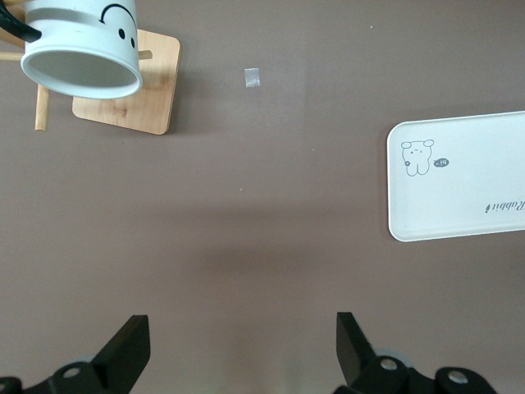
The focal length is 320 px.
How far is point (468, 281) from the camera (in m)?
0.620
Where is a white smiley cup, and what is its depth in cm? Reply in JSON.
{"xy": [80, 45], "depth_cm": 25.1}
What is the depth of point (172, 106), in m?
0.547
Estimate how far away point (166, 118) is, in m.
0.539
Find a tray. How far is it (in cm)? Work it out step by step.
Position in the image: (456, 168)
Edges: (452, 118), (462, 234)
Size in pixels = √((462 − 452)² + (234 − 118)²) = 116 px
Real size ≈ 21.8 cm
Depth = focal length × real size / size in pixels = 320 × 21.8 / 116 = 60.1 cm
